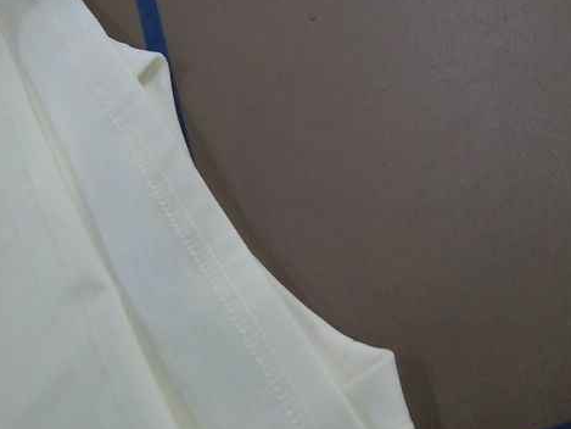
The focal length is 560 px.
Along the camera's viewing axis, pixel (444, 304) is 19.2 centimeters out.
Pixel (183, 139) has a depth from the camera of 24.5 centimeters.
The front-to-back separation from pixel (470, 305) back to pixel (358, 104) is 3.7 centimeters.
The z-distance from the camera to pixel (117, 276) is 23.2 centimeters.
The distance from pixel (118, 194) to pixel (264, 338) is 9.2 centimeters.
Pixel (117, 276) and pixel (470, 305) sit about 13.7 centimeters from each other.
Comparing pixel (264, 338) with pixel (118, 194), the object at greater depth is pixel (118, 194).
From pixel (183, 139) to pixel (358, 104) it is 7.7 centimeters.
